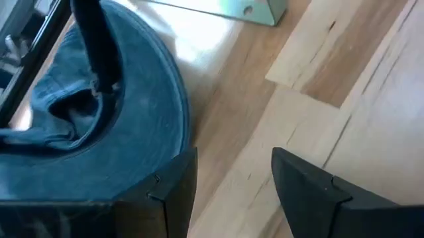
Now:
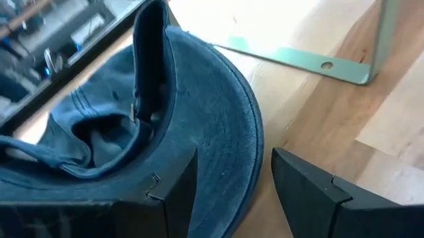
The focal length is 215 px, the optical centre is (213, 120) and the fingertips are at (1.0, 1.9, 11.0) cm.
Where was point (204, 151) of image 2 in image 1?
[152, 109]
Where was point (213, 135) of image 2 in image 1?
[156, 96]
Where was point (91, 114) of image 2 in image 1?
[62, 95]
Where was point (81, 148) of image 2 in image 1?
[65, 125]
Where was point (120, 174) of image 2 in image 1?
[96, 140]
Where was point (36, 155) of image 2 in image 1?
[29, 139]
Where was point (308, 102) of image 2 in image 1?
[233, 50]
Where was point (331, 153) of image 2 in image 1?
[247, 94]
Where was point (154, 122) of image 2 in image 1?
[115, 92]
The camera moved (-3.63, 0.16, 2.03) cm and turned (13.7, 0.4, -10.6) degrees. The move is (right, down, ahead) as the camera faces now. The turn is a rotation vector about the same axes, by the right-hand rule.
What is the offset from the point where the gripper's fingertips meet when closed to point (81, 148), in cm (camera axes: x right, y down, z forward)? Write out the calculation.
Match in image 1: (65, 125)
Lens distortion: small
With the camera's turn undone = (65, 125) rotated by (-13.7, -0.4, 10.6) degrees = (57, 149)
Parallax in x = 57 - 81 = -24 px
Pixels from centre = 57 - 213 = -156 px
Depth = (focal length * move right - pixels from centre * move ahead) / parallax = (215 * (-3.63) - (-156) * 2.03) / (-24) = (-780.45 - (-316.68)) / (-24) = -463.77 / (-24) = 19.3 cm
Right of the camera = (x - centre x) * depth / focal length = (81 - 213) * 19.3 / 215 = -11.8 cm
Down from the camera = (y - centre y) * depth / focal length = (148 - 120) * 19.3 / 215 = 2.5 cm
From the fingertips = (right, down, depth) - fingertips = (-11.8, 2.5, 19.3) - (1.0, 1.9, 11.0) = (-12.8, 0.6, 8.3) cm
If I closed now, would that point be between the fingertips? no
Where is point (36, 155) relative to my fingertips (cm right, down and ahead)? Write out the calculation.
Match in image 1: (29, 139)
Lens distortion: small
With the camera's turn undone = (29, 139) rotated by (-13.7, -0.4, 10.6) degrees = (15, 156)
Parallax in x = 15 - 36 = -21 px
Pixels from centre = 15 - 213 = -198 px
Depth = (focal length * move right - pixels from centre * move ahead) / parallax = (215 * (-3.63) - (-198) * 2.03) / (-21) = (-780.45 - (-401.94)) / (-21) = -378.51 / (-21) = 18.0 cm
Right of the camera: about -15.0 cm
Down from the camera: about 3.0 cm
From the fingertips = (right, down, depth) - fingertips = (-15.0, 3.0, 18.0) - (1.0, 1.9, 11.0) = (-16.0, 1.1, 7.0) cm
If I closed now, would that point be between the fingertips? no
